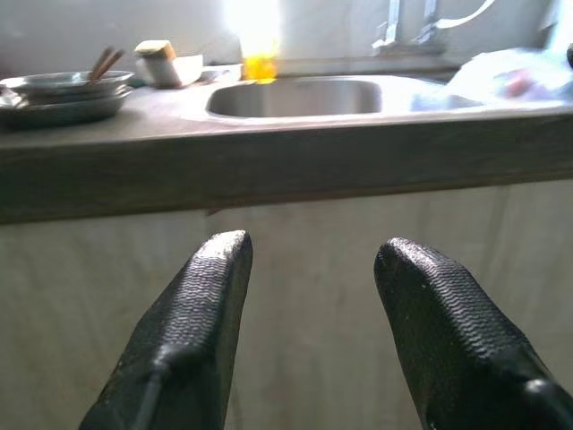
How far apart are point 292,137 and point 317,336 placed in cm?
31.5

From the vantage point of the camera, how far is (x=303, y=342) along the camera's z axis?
555 mm

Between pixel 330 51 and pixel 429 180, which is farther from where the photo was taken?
pixel 330 51

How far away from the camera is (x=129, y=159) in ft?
1.259

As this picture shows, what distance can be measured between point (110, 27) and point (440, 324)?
95.7 cm

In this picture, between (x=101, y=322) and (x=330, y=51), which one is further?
(x=330, y=51)

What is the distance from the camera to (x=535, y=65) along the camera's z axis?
584 millimetres

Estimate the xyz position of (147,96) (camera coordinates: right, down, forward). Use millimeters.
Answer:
(-258, -212, 664)

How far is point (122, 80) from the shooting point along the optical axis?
0.474 metres

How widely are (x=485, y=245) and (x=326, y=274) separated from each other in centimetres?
22.8

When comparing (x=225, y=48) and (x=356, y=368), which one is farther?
(x=225, y=48)

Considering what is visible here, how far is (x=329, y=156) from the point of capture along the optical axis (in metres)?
0.405

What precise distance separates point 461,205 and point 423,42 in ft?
1.610

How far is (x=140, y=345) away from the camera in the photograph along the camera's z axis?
5.8 cm

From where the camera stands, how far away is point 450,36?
0.900m

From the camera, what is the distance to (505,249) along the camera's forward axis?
51.7 cm

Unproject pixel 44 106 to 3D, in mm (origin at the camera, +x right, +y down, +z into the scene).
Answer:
(-282, -123, 420)

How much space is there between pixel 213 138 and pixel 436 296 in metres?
0.347

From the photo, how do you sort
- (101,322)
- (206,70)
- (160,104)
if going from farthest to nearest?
(206,70) → (160,104) → (101,322)

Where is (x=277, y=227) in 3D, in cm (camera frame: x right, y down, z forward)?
(-1.3, 1.8, 45.6)

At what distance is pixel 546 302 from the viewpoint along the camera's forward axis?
0.579m

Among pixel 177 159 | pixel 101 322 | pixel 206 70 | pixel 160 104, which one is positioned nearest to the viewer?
pixel 177 159

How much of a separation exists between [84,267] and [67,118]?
18.4cm
